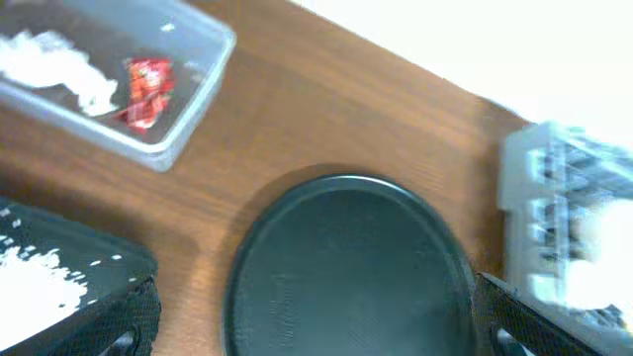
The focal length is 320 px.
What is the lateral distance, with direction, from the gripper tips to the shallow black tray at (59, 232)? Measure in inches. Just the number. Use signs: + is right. -11.0
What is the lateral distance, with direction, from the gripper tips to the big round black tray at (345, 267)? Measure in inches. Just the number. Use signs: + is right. 1.5
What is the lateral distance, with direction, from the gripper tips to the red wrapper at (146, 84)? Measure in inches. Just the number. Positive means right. -8.6
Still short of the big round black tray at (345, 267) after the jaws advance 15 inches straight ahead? no
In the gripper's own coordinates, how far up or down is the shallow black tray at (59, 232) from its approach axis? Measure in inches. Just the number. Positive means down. 5.2
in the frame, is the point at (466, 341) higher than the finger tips no
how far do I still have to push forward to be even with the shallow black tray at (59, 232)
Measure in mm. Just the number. 212
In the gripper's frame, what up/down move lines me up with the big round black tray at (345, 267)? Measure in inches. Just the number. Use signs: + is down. 9.0
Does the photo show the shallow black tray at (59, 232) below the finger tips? no
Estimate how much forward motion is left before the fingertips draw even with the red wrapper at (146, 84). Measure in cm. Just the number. 34.6
